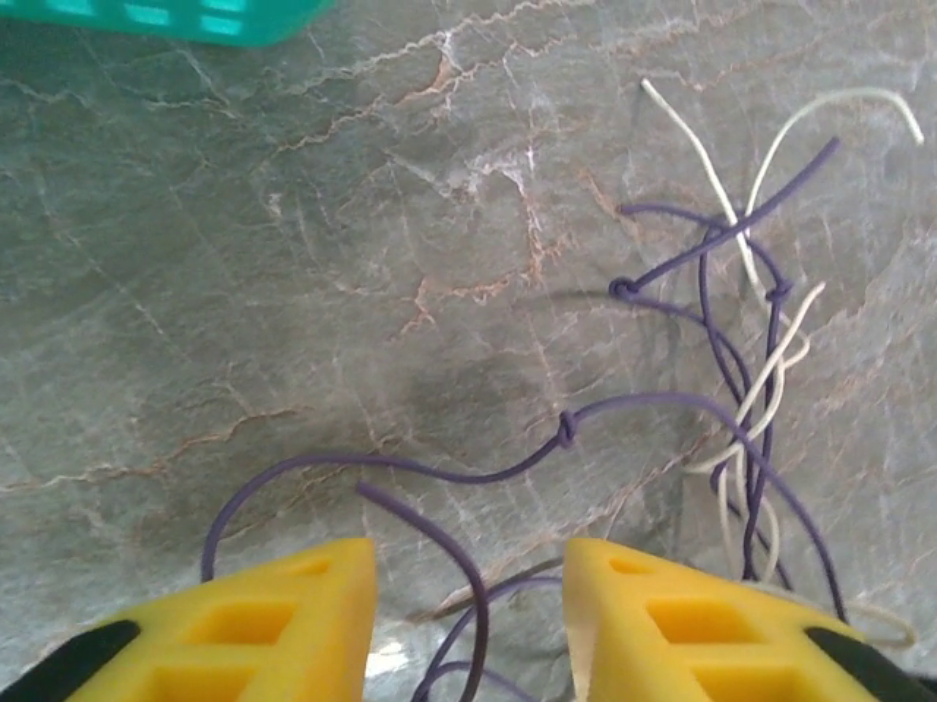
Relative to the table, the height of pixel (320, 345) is 0 millimetres.
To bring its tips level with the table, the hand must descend 37 millimetres.
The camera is 123 millimetres above the table.
